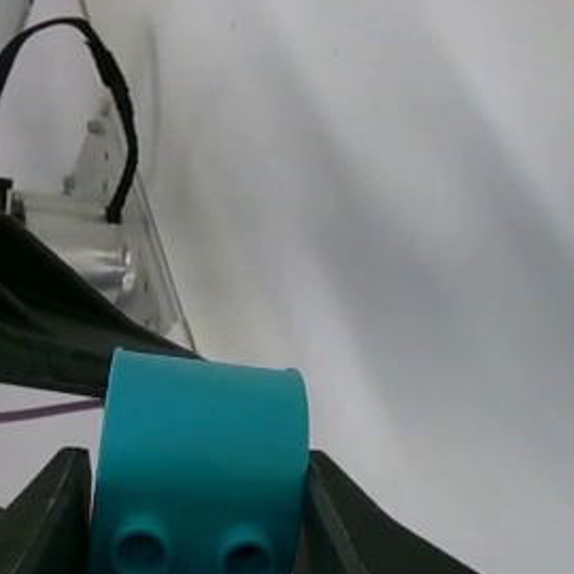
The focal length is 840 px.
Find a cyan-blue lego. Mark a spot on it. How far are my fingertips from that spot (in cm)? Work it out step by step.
Where the fingertips would meet: pixel (193, 465), depth ≈ 14.9 cm
Cyan-blue lego: pixel (205, 445), depth ≈ 12.7 cm
Forward = object depth - fingertip depth = 12.7 - 14.9 = -2.2 cm
Right of the fingertips ≈ 0.2 cm
Down from the fingertips ≈ -0.6 cm
Straight-line distance = √(forward² + right² + down²) = √((-2.2)² + 0.2² + (-0.6)²) = 2.3 cm
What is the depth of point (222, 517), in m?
0.126
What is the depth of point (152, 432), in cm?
12.7
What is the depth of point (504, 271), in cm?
31.5
